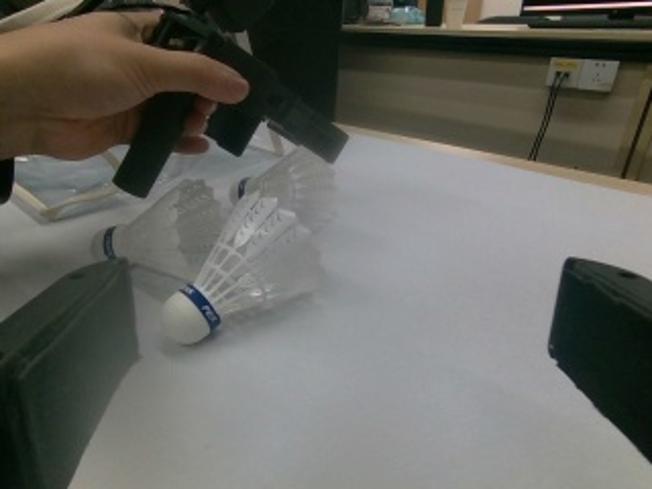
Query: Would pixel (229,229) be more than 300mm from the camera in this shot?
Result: nope
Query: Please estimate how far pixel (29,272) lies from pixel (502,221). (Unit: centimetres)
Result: 32.8cm
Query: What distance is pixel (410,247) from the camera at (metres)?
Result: 0.301m
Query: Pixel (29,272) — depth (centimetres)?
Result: 26.8cm
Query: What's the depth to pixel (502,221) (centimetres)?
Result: 33.8cm
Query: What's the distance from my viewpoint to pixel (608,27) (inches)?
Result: 50.0in
